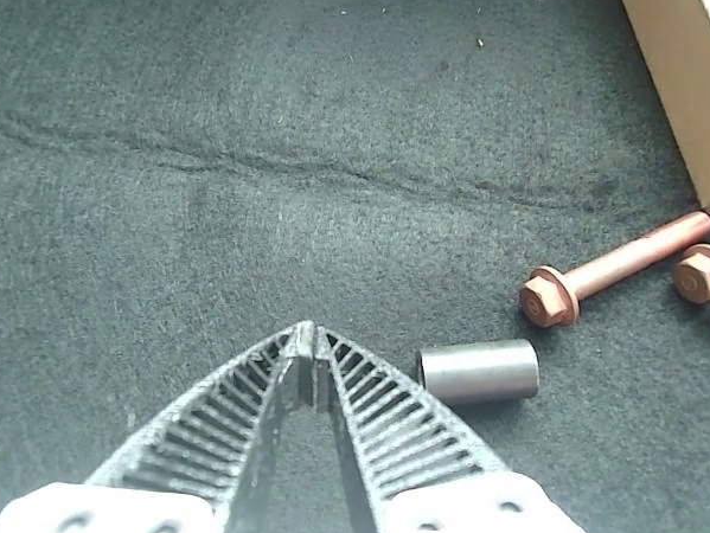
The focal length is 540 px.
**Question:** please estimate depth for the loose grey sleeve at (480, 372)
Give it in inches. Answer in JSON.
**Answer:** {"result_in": 5.7}

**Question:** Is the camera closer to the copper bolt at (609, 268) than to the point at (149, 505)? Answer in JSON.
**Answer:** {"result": false}

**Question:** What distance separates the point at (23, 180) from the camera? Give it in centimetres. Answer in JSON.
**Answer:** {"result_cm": 18.3}

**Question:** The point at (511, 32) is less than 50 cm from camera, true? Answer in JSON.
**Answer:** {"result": true}

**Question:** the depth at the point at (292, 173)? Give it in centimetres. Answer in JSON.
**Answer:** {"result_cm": 18.7}

